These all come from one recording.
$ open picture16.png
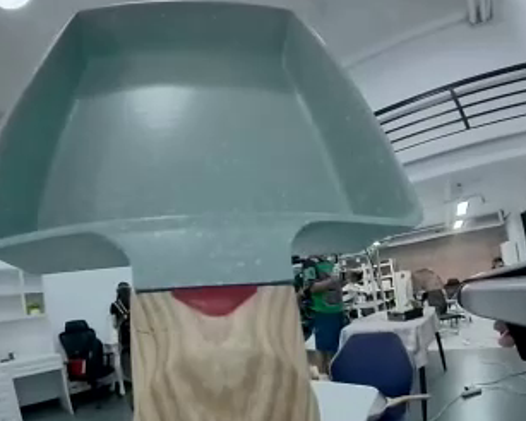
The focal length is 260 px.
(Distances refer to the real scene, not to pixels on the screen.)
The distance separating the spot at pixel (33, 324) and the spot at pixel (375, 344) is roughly 3.63m.
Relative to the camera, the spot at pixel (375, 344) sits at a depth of 1.20m.
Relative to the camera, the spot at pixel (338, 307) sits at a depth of 2.48m.
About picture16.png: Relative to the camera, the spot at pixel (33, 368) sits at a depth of 1.77m.
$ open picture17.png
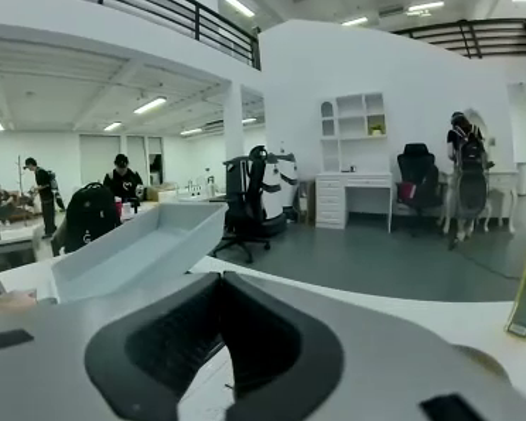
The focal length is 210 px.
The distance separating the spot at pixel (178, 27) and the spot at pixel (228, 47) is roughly 1.00m.
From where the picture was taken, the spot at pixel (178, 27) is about 2.27m away.
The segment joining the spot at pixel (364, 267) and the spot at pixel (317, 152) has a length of 1.95m.
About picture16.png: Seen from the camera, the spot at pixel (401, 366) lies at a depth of 1.05m.
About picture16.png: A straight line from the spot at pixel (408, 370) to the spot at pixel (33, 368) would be 3.41m long.
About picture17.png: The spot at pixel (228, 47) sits 3.01m from the camera.
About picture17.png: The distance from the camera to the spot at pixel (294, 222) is 3.26m.
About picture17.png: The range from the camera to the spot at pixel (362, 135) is 2.84m.
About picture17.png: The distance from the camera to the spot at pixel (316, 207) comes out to 3.20m.
